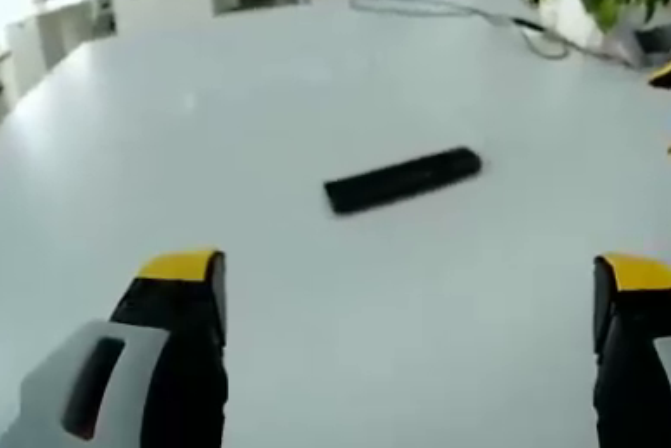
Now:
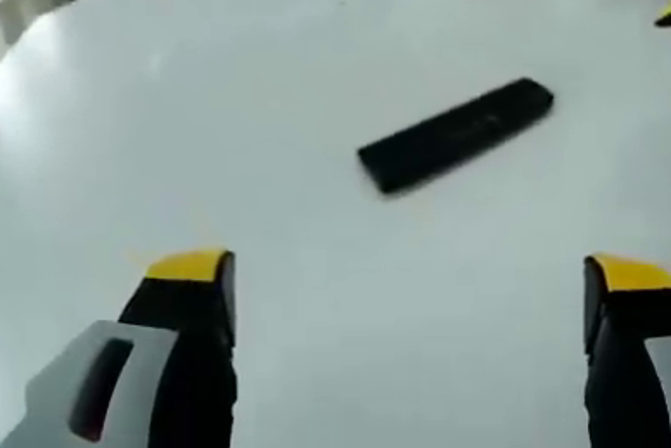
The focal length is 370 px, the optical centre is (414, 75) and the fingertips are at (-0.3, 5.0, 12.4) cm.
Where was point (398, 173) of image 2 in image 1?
[352, 203]
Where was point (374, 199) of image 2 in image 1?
[330, 219]
